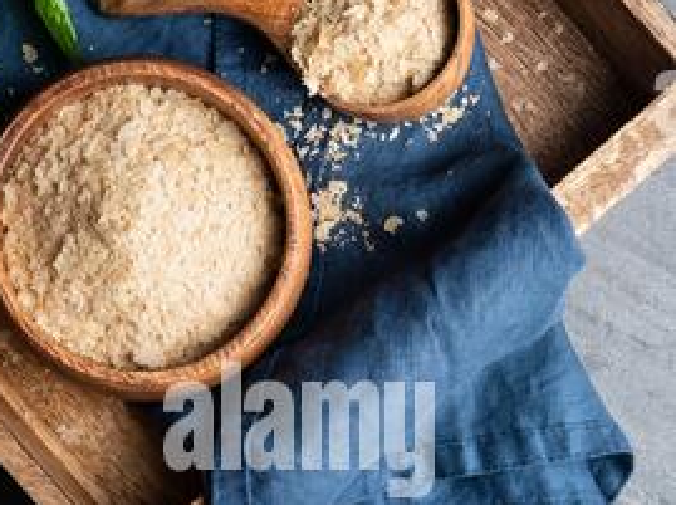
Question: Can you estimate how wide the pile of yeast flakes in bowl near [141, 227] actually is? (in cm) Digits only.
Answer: 10.6

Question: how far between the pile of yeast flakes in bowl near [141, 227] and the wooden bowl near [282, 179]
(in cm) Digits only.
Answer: 5.9

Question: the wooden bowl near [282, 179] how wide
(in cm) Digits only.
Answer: 12.7

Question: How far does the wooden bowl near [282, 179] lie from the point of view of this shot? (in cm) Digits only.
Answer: 79.7

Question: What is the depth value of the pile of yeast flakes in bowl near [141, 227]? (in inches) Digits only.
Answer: 30.6

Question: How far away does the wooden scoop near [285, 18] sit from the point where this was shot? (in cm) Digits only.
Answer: 80.7

